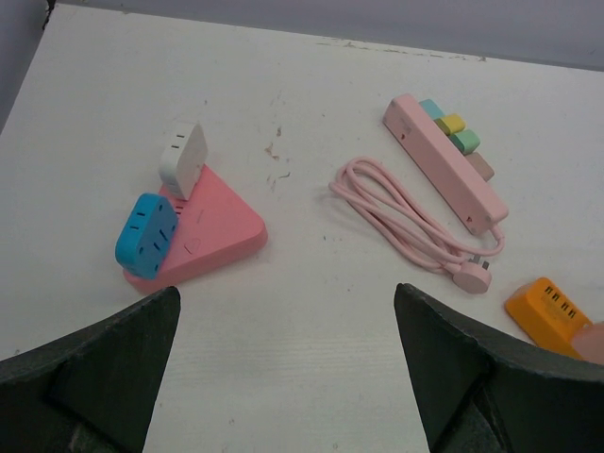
- If a tool sits on the left side of the pink triangular socket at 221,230 in the camera's view and pushes it sideways, will the pink triangular socket move away from the gripper?
- no
- If each object's y is its pixel distance from the top edge of the image, which is farther from zero, the pink triangular socket or the white plug at 183,158?
- the pink triangular socket
